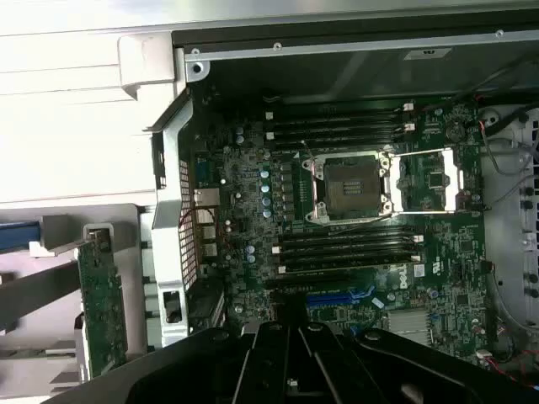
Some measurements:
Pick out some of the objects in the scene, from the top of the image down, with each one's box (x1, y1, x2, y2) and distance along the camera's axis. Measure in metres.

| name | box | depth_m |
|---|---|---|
| green computer motherboard | [195, 98, 493, 362] | 0.353 |
| green circuit board card | [77, 231, 127, 379] | 0.313 |
| silver metal heatsink | [388, 309, 431, 346] | 0.350 |

